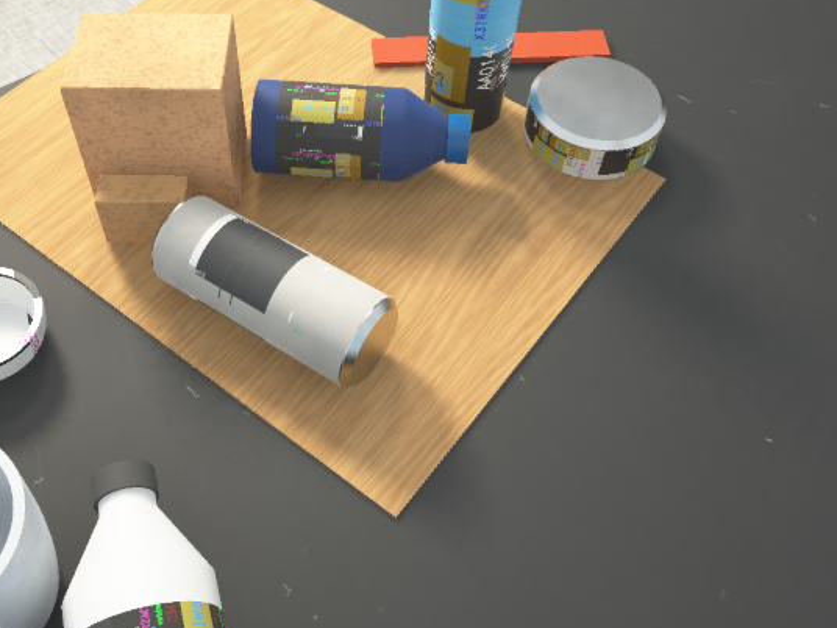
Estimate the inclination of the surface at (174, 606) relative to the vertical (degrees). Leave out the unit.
61
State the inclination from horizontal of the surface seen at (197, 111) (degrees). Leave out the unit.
90
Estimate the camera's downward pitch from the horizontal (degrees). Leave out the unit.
56
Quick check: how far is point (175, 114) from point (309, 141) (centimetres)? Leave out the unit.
8.2
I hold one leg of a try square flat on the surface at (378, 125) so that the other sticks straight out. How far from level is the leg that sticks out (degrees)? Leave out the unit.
54
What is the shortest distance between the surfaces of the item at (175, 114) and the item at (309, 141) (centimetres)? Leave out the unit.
0.9
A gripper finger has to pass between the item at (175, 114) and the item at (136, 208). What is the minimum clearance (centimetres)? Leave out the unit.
0.7
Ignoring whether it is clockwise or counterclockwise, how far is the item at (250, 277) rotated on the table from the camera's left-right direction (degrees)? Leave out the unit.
32
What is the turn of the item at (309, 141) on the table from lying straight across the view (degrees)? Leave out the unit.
3
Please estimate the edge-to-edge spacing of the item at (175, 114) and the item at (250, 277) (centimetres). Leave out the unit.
2.2
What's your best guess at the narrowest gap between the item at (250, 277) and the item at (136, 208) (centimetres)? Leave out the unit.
0.5
